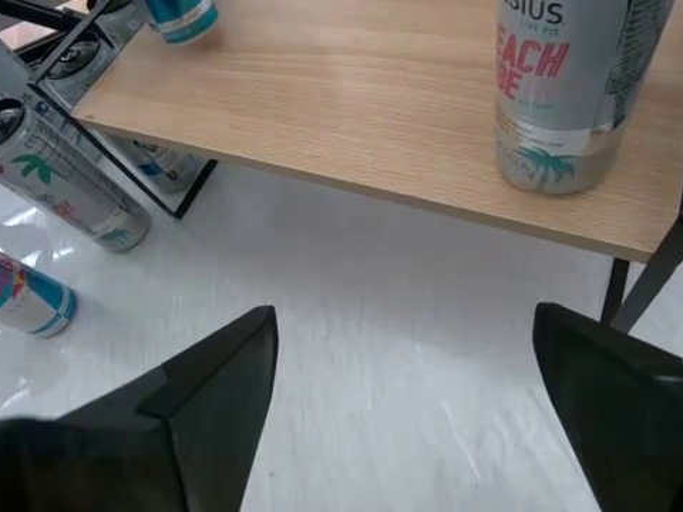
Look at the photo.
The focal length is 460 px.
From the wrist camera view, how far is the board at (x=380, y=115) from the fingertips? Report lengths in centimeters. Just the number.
19.5
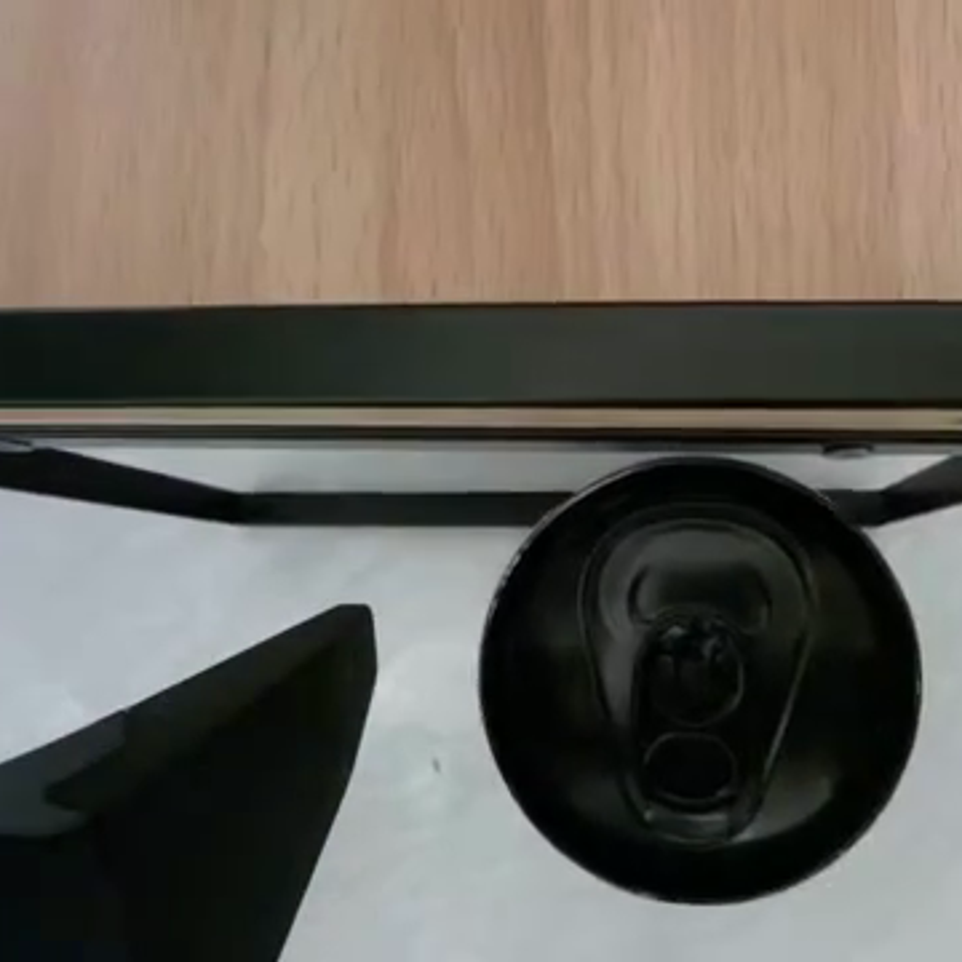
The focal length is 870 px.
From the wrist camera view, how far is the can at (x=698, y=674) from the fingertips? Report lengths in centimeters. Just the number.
0.5
